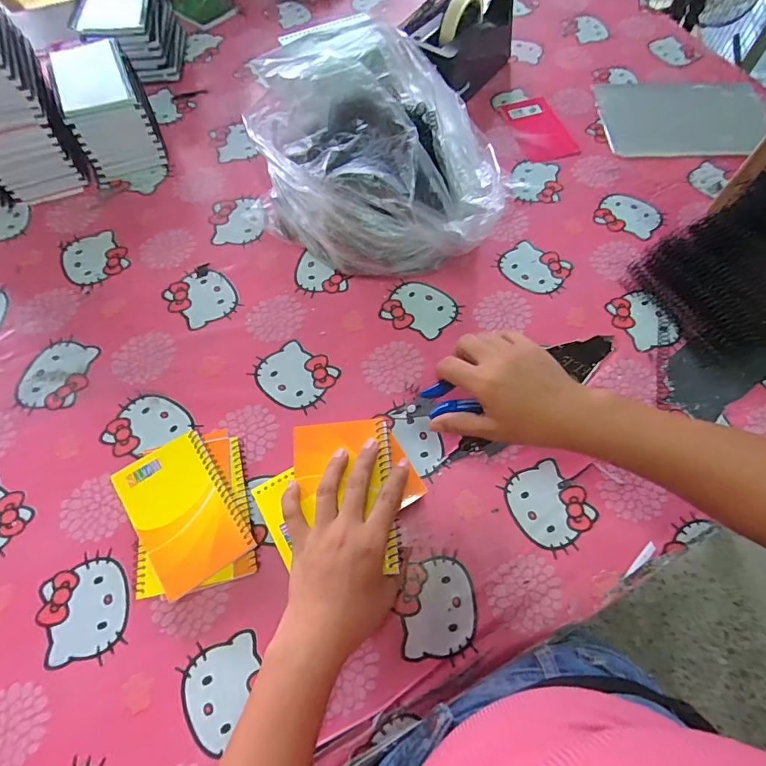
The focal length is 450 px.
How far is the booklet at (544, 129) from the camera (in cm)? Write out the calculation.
Edge pixels: (521, 101), (557, 160)
Actual size ≈ 10.3 cm
Apparent size = √((557 − 521)² + (160 − 101)²) = 69 px
Distance = focal length × actual size / apparent size = 450 × 10.3 / 69 = 67.2 cm
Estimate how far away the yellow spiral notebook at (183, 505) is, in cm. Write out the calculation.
Edge pixels: (165, 444), (205, 587)
Actual size ≈ 13.5 cm
Apparent size = √((205 − 165)² + (587 − 444)²) = 148 px
Distance = focal length × actual size / apparent size = 450 × 13.5 / 148 = 41.0 cm
